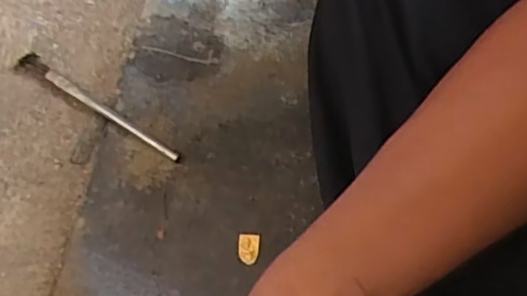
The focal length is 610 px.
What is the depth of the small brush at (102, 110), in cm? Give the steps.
Edges: (17, 60), (181, 157)
Real size across the line of sight ≈ 16.2 cm
Apparent size = √((181 - 17)² + (157 - 60)²) = 191 px
Distance from the camera = focal length × real size / apparent size = 610 × 16.2 / 191 = 51.7 cm
